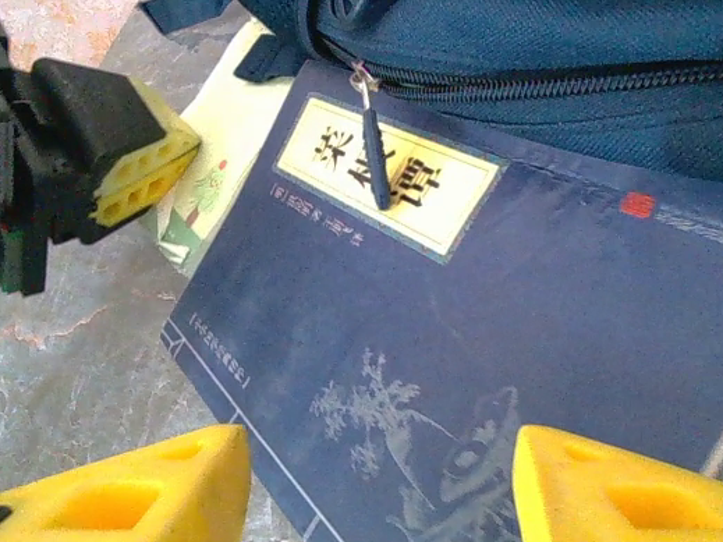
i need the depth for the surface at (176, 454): The image puts the surface at (176, 454) at a depth of 8.1 cm.
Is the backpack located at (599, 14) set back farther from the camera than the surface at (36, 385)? no
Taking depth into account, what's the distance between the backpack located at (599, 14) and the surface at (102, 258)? The real-world distance between the backpack located at (599, 14) and the surface at (102, 258) is approximately 28.6 cm.
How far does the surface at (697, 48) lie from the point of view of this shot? The z-distance from the camera to the surface at (697, 48) is 9.4 cm.
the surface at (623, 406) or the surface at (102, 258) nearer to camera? From the camera's viewpoint, the closer of the surface at (623, 406) and the surface at (102, 258) is the surface at (623, 406).
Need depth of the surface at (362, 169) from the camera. The surface at (362, 169) appears at a camera distance of 18.6 cm.
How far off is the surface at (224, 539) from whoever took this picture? From the lens, the surface at (224, 539) is about 8.4 cm away.
